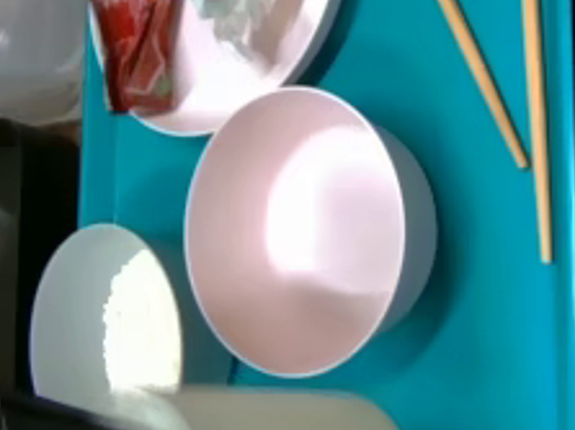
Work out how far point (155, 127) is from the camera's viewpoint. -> 0.452 m
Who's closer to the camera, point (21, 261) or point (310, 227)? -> point (310, 227)
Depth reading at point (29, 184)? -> 0.504 m
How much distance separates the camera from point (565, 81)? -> 0.310 m
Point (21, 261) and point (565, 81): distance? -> 0.326 m
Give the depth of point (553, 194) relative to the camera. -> 0.323 m
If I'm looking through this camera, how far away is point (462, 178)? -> 0.353 m
